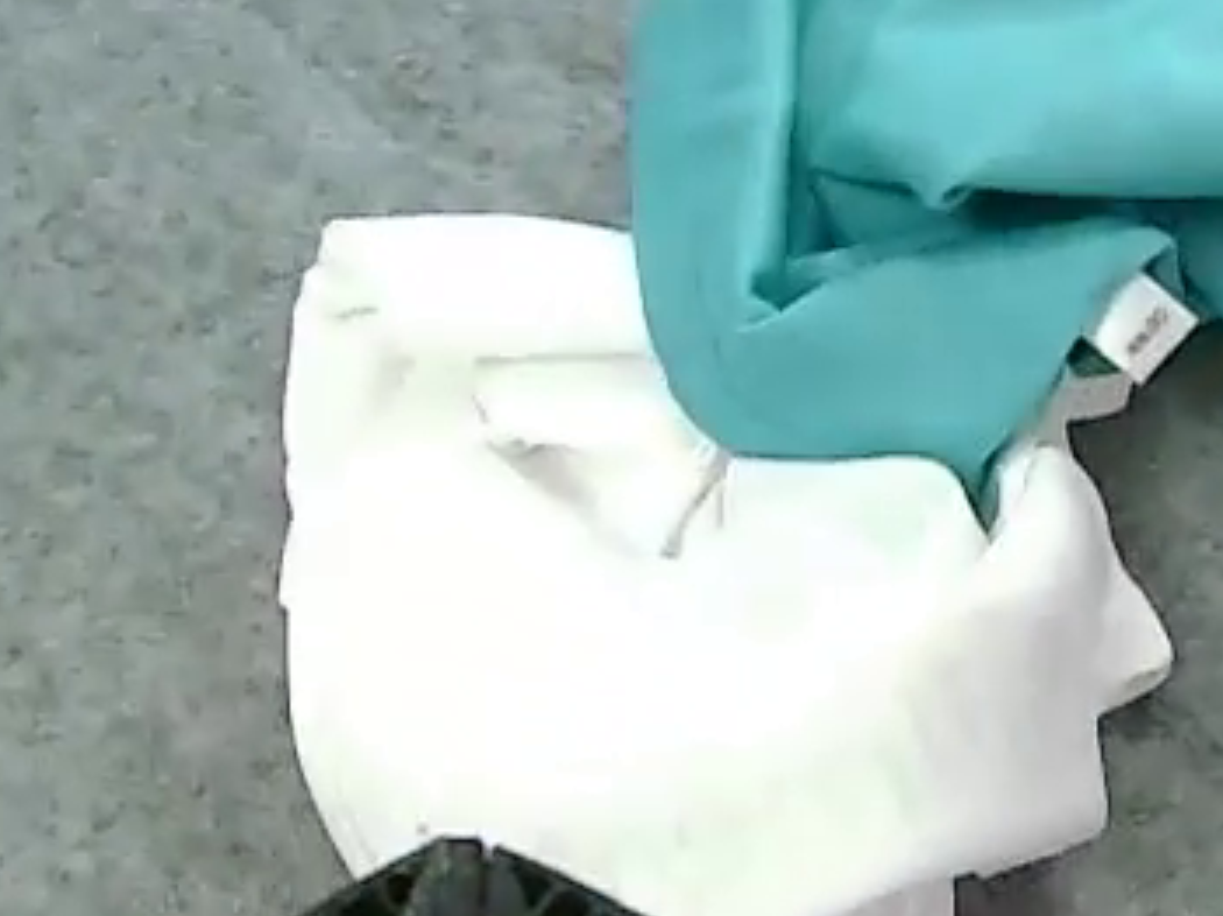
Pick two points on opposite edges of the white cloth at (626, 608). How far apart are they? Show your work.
Physical span ≈ 15.0 cm
Edges: (292, 511), (1093, 744)
Span in the image = sqrt((1093 - 292)^2 + (744 - 511)^2) = 834 px
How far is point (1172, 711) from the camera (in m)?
0.30
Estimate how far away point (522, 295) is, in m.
0.30
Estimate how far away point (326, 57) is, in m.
0.34
